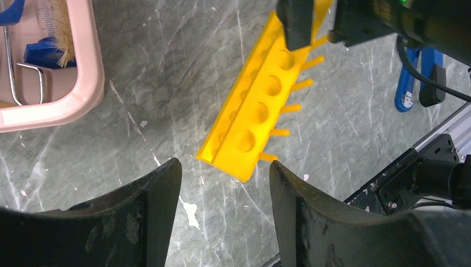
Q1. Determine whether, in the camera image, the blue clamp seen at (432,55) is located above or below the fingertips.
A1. above

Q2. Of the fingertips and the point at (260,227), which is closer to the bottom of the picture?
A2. the point at (260,227)

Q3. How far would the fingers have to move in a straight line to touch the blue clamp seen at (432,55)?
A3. approx 16.9 inches

